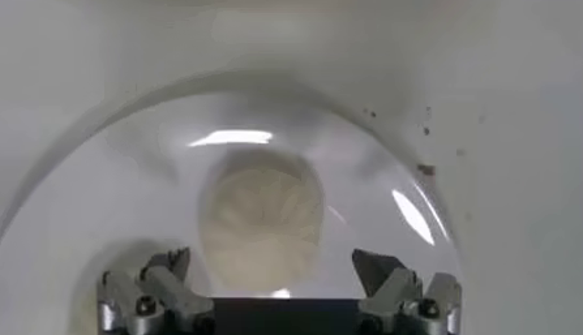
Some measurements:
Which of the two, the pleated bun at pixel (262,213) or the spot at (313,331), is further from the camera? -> The pleated bun at pixel (262,213).
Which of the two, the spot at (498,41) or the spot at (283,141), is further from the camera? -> The spot at (498,41).
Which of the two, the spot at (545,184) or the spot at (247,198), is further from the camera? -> The spot at (545,184).
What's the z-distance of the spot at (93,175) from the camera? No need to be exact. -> 26 centimetres.
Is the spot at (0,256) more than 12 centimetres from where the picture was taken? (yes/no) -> Yes.
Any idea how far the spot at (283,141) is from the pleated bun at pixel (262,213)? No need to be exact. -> 5 centimetres.
